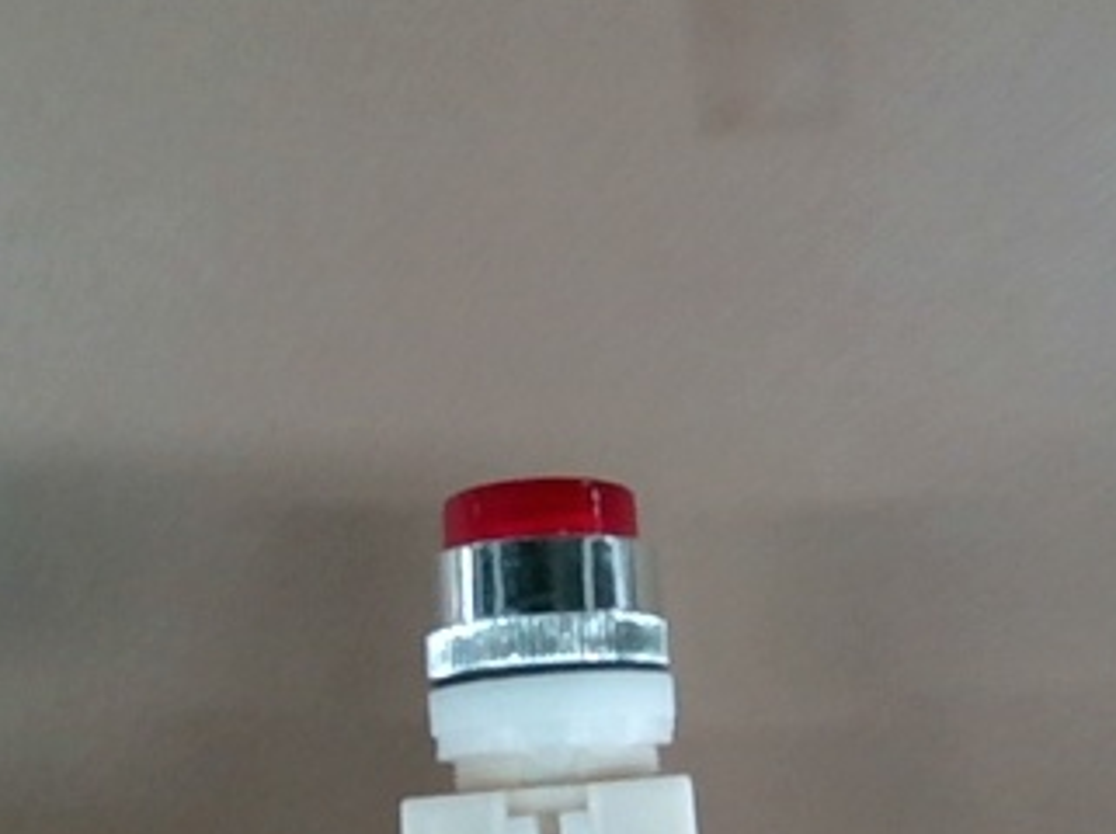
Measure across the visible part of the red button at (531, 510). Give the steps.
Physical size ≈ 2.2 cm
Opposite edges: (445, 515), (636, 504)
Size in the image = √((636 − 445)² + (515 − 504)²) = 191 px
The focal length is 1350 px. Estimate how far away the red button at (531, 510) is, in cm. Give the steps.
Distance = focal length × physical size ÷ size in the image = 1350 × 2.2 ÷ 191 = 15.5 cm
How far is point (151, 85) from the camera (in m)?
0.214
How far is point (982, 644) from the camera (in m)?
0.230
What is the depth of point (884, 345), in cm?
22.3
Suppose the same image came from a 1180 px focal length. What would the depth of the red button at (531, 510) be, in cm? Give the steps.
Distance = focal length × physical size ÷ size in the image = 1180 × 2.2 ÷ 191 = 13.6 cm
